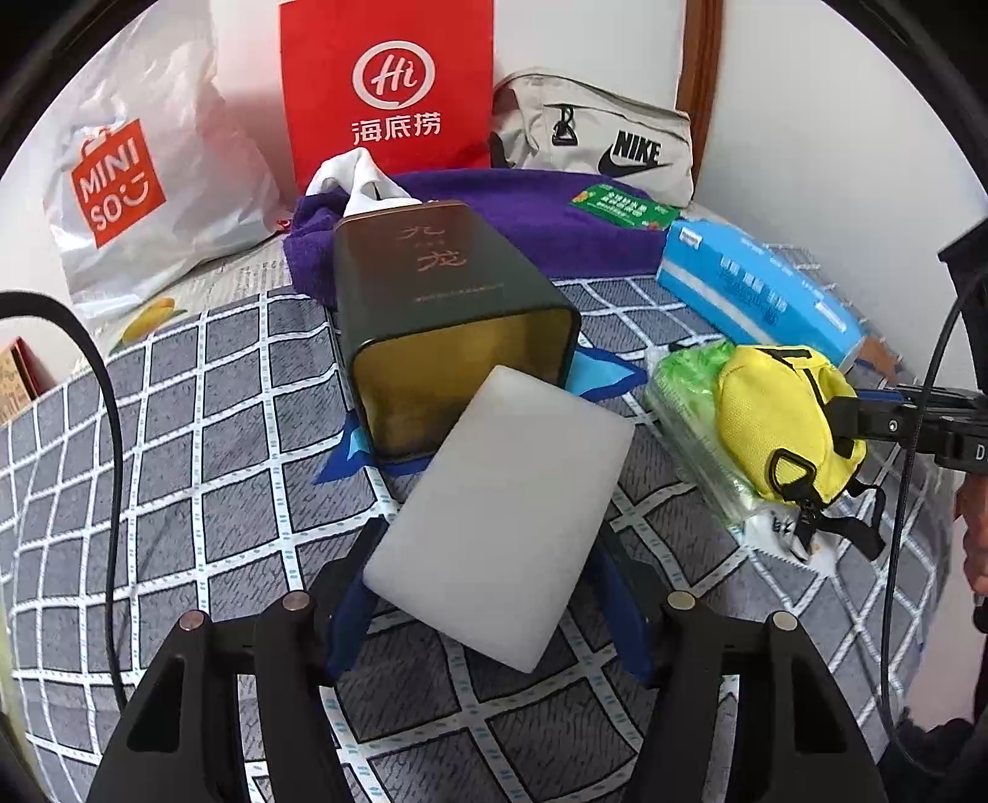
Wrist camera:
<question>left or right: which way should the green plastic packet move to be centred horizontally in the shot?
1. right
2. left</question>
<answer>2</answer>
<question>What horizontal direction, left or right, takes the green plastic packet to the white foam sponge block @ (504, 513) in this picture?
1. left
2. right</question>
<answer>1</answer>
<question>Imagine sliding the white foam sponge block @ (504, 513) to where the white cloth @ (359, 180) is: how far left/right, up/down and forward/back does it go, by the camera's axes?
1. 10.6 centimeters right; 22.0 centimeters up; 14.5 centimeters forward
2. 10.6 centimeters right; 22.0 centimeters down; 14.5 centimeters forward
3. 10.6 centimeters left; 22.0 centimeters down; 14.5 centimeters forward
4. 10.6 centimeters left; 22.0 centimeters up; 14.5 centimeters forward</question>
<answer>4</answer>
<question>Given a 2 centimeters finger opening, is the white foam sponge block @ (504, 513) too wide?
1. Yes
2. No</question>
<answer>1</answer>
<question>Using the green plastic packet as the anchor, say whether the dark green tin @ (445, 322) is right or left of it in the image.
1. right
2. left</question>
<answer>2</answer>
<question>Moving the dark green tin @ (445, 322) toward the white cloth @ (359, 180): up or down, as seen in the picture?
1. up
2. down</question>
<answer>1</answer>
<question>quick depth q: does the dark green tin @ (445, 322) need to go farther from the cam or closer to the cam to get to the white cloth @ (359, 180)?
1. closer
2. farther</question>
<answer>2</answer>
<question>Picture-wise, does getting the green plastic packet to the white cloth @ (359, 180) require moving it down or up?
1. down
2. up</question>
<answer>2</answer>
